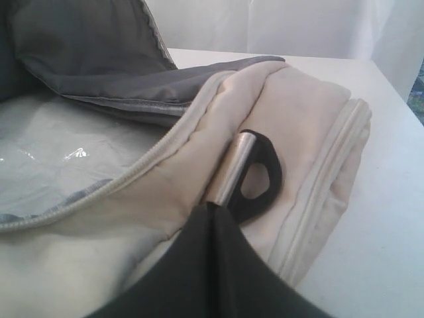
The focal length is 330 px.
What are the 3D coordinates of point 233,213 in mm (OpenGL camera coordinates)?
(10, -32, -155)

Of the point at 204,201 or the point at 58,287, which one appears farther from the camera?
the point at 204,201

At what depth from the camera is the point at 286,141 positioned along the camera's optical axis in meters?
0.179

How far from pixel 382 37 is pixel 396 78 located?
0.108 m

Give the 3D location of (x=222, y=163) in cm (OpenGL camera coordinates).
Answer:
(0.6, -0.9, -16.7)

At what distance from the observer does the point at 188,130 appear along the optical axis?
0.167 meters

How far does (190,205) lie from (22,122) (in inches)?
10.06

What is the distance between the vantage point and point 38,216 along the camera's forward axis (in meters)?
0.127

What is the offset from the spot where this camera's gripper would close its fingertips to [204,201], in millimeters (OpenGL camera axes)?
(-3, 5, -38)

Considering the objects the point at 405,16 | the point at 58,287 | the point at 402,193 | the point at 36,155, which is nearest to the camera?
the point at 58,287

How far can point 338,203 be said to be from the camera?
175mm

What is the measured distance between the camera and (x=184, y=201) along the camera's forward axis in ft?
0.510

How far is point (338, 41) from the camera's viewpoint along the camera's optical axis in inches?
31.00

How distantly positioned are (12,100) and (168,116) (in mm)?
194

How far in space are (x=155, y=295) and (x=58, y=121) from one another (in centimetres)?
30.8

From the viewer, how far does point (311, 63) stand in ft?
2.234

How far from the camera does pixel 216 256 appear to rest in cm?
9.0

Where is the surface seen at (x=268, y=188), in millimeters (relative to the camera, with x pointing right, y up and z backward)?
(29, -22, -166)

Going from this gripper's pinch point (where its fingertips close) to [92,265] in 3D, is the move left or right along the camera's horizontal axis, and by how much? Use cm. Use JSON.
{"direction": "left", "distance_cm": 4.1}

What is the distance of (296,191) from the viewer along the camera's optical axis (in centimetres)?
16.1

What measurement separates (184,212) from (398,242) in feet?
0.864

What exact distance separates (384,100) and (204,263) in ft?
1.866

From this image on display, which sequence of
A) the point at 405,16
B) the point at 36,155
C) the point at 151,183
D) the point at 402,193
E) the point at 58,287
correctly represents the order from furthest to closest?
the point at 405,16
the point at 402,193
the point at 36,155
the point at 151,183
the point at 58,287

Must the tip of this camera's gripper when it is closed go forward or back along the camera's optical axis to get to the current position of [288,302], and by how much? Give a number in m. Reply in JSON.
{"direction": "back", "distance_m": 0.056}

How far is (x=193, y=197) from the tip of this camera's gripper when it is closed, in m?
0.039

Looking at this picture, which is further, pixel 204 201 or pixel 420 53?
pixel 420 53

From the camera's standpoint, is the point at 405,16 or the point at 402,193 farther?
the point at 405,16
